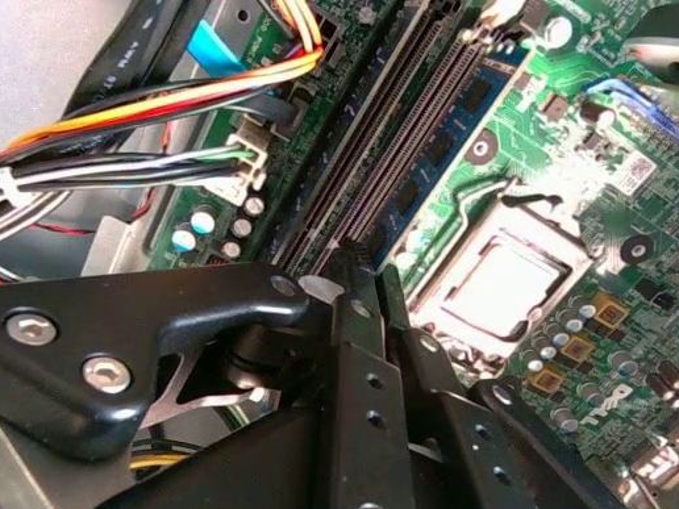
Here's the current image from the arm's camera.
Looking at the gripper camera image, is the processor socket wider than 80 millimeters? Yes or no?
no

The processor socket at pixel (516, 263) needs to end up where the motherboard at pixel (549, 191) is; how far left/right, up/down and forward/back should it go by the camera's axes?
right: 8 millimeters, up: 24 millimeters, back: 9 millimeters

